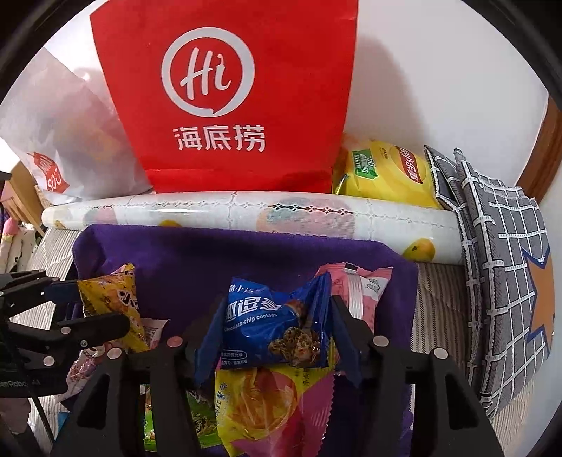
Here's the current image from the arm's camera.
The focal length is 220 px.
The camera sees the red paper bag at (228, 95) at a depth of 14.1 cm.
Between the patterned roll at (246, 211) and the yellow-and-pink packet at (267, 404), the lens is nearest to the yellow-and-pink packet.
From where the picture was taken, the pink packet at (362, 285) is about 12.8 cm away.
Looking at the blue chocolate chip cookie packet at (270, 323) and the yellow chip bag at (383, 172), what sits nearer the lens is the blue chocolate chip cookie packet.
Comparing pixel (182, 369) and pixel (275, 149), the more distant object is pixel (275, 149).
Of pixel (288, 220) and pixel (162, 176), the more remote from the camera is pixel (162, 176).
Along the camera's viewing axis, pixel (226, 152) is 18.9 cm out.
